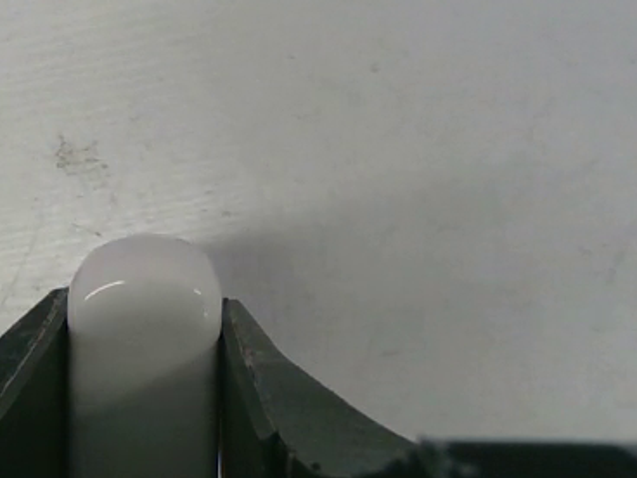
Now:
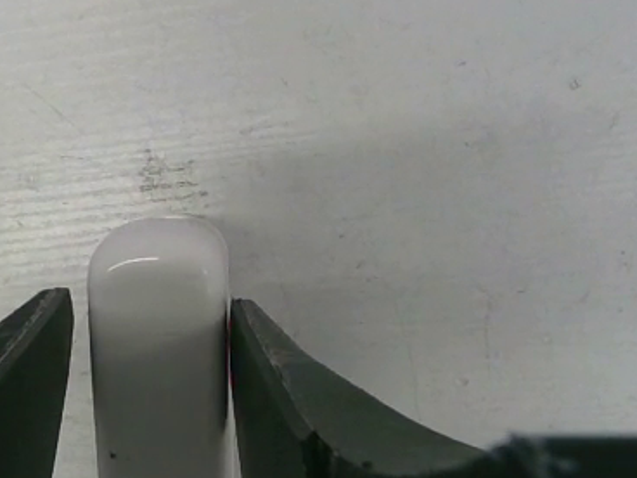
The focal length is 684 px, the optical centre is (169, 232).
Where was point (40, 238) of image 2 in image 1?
out of view
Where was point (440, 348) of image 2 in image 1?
[290, 280]
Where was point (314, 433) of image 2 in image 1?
on the gripper
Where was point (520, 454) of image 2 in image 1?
on the gripper
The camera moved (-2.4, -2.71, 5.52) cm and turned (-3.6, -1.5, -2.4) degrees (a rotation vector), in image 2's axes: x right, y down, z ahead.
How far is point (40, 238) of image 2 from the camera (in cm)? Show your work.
In image 1: out of view, so can't triangulate
Depth ≈ 18.8 cm
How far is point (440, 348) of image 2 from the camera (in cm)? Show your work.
In image 1: (290, 280)
Lens distortion: small
With the camera's turn undone = (290, 280) rotated by (3.6, 1.5, 2.4) degrees = (307, 242)
Shift in x = 307 − 440 = -133 px
Pixels from centre = 307 − 169 = 138 px
Depth = (focal length × move right − pixels from centre × move ahead) / shift = (684 × (-2.4) − 138 × 5.52) / (-133) = (-1641.6 − 761.76) / (-133) = -2403.36 / (-133) = 18.1 cm
